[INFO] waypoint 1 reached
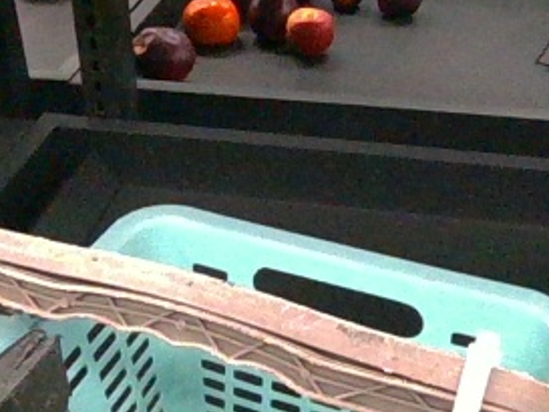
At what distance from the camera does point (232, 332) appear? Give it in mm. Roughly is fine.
259
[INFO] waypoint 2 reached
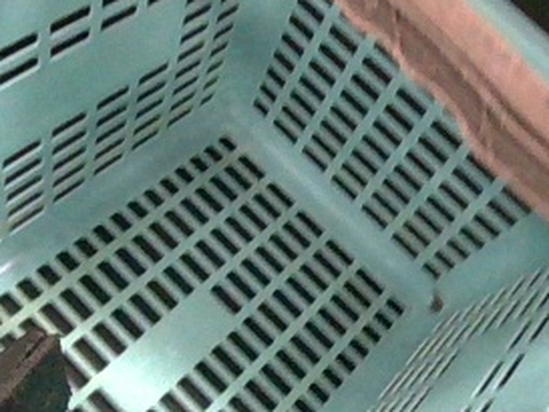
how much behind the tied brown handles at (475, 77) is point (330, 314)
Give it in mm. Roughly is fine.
305
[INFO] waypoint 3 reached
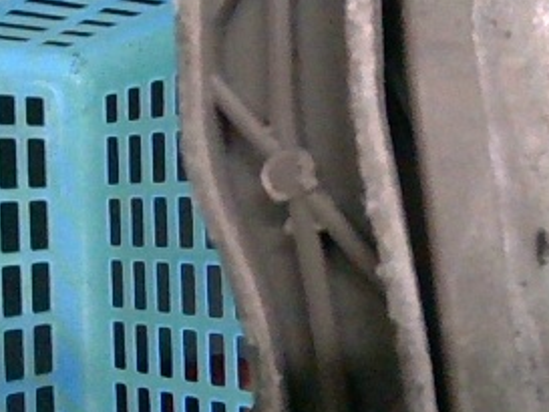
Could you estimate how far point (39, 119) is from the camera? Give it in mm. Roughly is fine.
343
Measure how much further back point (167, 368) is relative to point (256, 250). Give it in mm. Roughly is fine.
248
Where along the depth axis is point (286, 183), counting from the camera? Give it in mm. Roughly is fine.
75
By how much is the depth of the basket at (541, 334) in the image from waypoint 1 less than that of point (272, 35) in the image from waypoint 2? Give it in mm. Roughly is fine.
72
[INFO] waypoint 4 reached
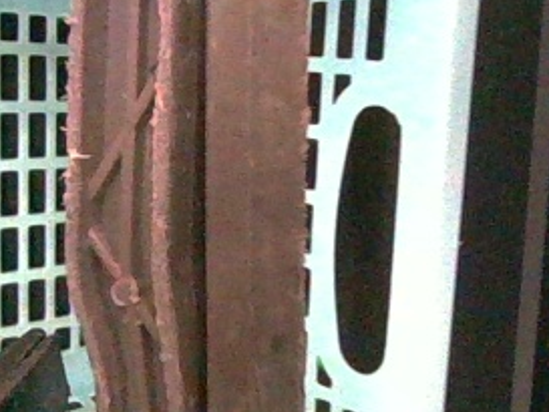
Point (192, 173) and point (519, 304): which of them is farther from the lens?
point (519, 304)
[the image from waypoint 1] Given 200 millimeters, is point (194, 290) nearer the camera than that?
no
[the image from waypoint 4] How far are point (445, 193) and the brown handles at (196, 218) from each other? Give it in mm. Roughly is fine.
216
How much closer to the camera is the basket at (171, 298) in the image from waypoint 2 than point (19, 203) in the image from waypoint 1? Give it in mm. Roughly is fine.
313
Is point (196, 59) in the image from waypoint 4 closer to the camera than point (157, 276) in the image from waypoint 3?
yes
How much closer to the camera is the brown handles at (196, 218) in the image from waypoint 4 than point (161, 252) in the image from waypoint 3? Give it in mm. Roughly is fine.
234
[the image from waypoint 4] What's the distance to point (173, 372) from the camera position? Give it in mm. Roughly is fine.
94
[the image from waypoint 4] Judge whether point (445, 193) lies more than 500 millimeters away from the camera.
no
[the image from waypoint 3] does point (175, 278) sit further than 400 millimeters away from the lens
no
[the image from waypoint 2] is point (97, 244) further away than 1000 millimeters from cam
no
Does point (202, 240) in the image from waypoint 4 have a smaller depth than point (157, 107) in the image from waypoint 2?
yes
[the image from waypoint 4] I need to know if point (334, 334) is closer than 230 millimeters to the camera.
no
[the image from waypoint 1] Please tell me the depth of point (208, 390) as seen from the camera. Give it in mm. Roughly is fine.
562
